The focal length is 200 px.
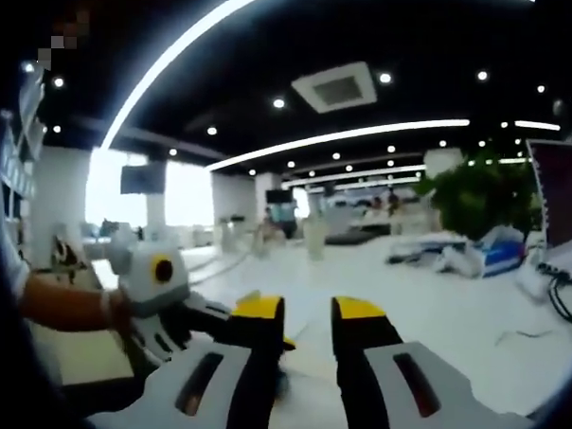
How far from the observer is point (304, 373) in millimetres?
153

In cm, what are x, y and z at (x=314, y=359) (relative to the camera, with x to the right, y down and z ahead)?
(2.7, 15.7, 17.5)

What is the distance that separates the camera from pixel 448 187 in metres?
0.365

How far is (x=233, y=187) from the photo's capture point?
5928 mm

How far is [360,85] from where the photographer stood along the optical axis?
2.207 metres

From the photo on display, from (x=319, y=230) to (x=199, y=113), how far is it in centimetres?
357.6

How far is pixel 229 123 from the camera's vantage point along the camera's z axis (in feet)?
12.213

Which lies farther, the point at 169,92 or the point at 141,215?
the point at 141,215

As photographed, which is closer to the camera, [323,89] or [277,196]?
[323,89]

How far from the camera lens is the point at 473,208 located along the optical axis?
0.926 feet

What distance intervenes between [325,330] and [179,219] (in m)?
5.083

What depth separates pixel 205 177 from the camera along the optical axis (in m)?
5.366

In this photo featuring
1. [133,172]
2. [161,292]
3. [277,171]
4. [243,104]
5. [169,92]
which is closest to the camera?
[161,292]

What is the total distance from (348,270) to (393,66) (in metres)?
2.914

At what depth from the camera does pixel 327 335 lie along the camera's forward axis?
22.3 centimetres

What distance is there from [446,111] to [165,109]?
540.8cm

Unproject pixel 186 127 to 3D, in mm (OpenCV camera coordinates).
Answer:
(-2163, -1806, 3621)

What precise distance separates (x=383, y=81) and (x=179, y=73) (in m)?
2.914

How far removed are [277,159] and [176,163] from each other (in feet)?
9.382

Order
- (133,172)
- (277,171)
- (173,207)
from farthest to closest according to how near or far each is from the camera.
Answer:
(277,171), (173,207), (133,172)

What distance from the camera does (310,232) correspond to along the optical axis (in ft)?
2.335

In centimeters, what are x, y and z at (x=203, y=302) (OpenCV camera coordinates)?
(-9.4, 9.8, 19.7)

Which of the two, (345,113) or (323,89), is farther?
(345,113)
